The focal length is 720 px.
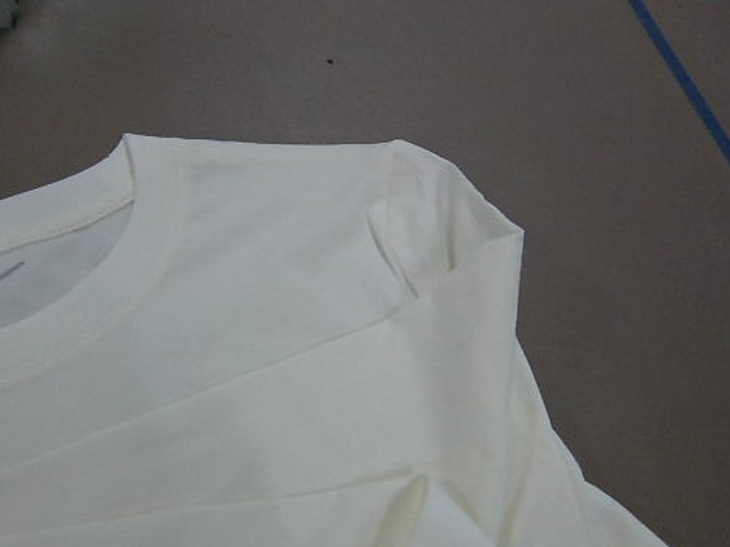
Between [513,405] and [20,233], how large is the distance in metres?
0.238

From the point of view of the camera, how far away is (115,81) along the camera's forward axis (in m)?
0.390

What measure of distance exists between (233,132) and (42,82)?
9.9 centimetres

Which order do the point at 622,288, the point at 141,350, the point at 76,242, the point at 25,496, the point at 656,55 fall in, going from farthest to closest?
the point at 656,55 → the point at 622,288 → the point at 76,242 → the point at 141,350 → the point at 25,496

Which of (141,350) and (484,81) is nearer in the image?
(141,350)

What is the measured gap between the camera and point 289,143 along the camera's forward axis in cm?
38.6

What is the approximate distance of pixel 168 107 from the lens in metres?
0.386

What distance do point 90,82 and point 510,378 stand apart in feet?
0.863

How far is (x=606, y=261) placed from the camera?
0.377m

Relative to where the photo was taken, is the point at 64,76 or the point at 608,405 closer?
the point at 608,405

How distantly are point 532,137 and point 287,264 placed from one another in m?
0.163

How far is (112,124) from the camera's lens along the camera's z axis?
0.377m

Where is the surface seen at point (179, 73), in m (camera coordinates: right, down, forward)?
(-0.099, -0.107, 0.398)

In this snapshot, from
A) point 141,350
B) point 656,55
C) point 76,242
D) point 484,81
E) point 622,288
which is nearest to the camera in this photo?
point 141,350

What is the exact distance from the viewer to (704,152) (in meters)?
0.421

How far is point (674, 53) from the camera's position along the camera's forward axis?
1.500 ft

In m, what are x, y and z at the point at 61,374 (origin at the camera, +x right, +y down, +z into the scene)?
(-0.129, 0.043, 0.312)

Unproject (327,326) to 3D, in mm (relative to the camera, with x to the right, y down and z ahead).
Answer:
(-17, 25, 337)

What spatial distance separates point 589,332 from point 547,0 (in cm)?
23.2

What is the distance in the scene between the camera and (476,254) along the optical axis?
0.325m

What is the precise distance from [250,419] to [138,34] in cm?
22.7

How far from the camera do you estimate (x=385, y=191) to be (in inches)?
14.84

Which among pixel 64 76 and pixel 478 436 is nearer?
pixel 478 436
